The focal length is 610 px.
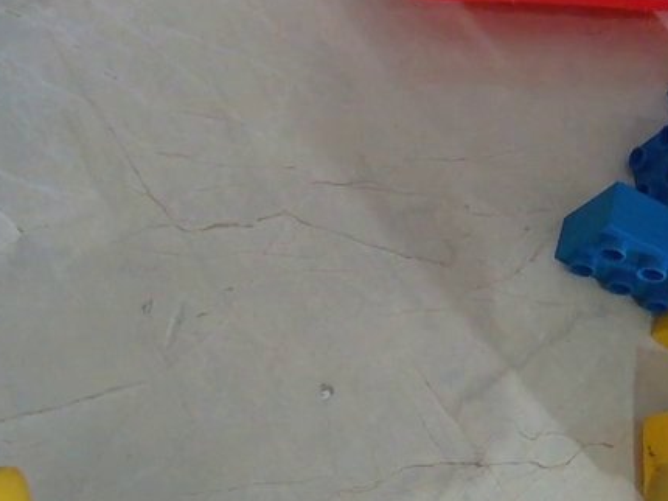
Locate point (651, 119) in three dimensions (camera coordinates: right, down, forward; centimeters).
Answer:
(13.9, -5.7, 26.8)

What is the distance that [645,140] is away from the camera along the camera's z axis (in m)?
0.262

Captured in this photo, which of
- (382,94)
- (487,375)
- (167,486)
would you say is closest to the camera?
(167,486)

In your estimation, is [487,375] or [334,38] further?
[334,38]

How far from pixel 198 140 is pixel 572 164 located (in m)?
0.147

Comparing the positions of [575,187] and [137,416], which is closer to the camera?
[137,416]

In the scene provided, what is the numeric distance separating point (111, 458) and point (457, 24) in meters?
0.211

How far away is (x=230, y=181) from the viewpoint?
206 mm

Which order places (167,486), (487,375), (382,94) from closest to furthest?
(167,486), (487,375), (382,94)

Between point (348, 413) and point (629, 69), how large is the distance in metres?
0.204

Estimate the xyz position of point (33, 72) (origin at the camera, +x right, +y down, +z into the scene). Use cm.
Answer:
(-9.9, -5.9, 20.2)

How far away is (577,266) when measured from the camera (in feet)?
0.737

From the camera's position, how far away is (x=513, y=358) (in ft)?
0.686

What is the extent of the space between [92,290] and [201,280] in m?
0.032

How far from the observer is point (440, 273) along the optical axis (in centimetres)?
21.4

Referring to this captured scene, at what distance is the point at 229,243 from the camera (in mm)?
198

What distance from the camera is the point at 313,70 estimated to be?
231 millimetres

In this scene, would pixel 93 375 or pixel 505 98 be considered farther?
pixel 505 98

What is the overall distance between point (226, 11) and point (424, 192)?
10.0 cm

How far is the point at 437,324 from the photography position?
0.677 ft

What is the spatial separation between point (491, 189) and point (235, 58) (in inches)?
4.20

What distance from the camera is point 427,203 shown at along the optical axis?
0.730ft

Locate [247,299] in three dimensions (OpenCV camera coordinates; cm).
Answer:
(-2.7, 1.6, 19.3)
